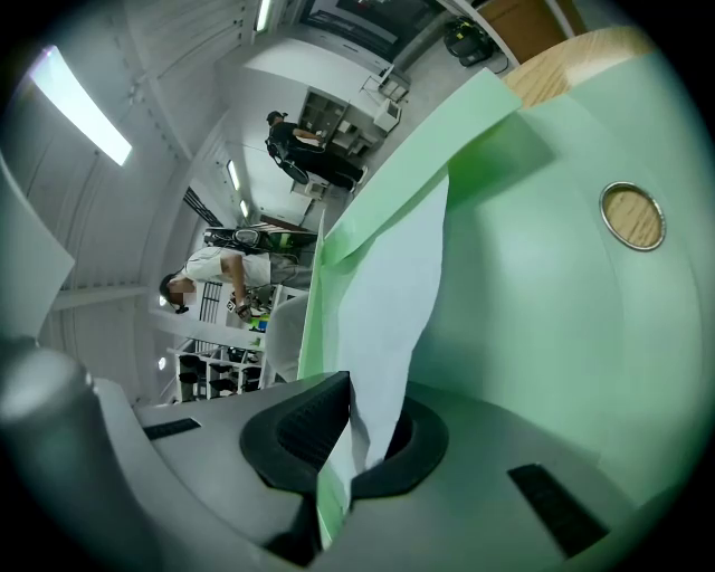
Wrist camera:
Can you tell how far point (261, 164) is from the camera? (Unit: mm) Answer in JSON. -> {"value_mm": 3180}
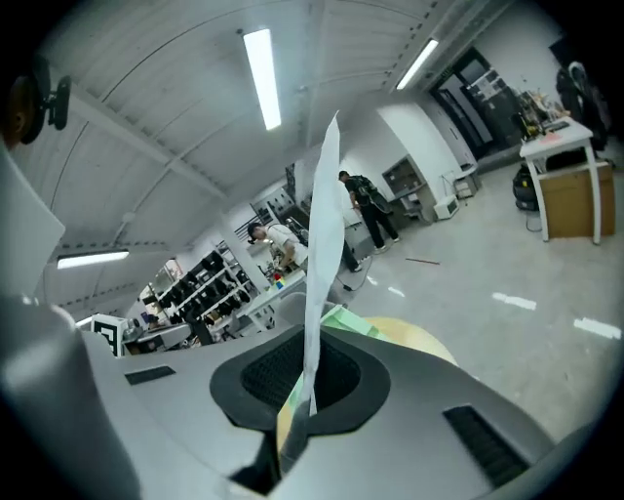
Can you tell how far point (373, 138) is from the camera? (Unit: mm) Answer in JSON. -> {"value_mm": 2476}
